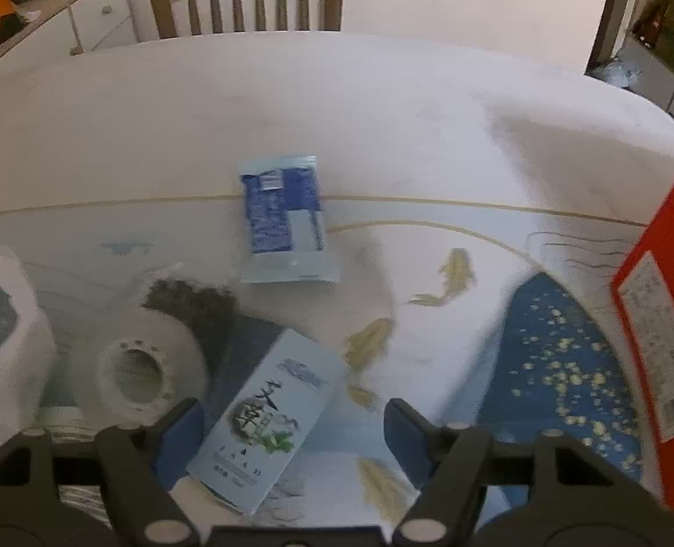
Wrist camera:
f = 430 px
**Question:** Give me the range from the camera to the spot at (x=146, y=487).
**Answer:** 6.4 cm

**Question:** Estimate the distance that separates the spot at (x=543, y=372) and the spot at (x=487, y=97).
**Answer:** 29.4 cm

**Question:** In three-dimensional space, how far apart are the spot at (x=574, y=181) and the spot at (x=556, y=148)?
**Answer:** 4.6 cm

**Question:** I want to know how far the spot at (x=582, y=421) is from the camera.
**Answer:** 18.5 cm

**Question:** For the log: distance between the spot at (x=146, y=487) and the spot at (x=397, y=102)?
**Answer:** 37.4 cm

**Question:** Compare the depth of the spot at (x=487, y=97) and the spot at (x=574, y=181). Which is farther?
**Answer:** the spot at (x=487, y=97)

**Question:** The spot at (x=397, y=102) and the spot at (x=543, y=372): which is further from the camera?
**Answer:** the spot at (x=397, y=102)

**Question:** does the camera sit more than 20 cm from the spot at (x=556, y=148)
**Answer:** yes

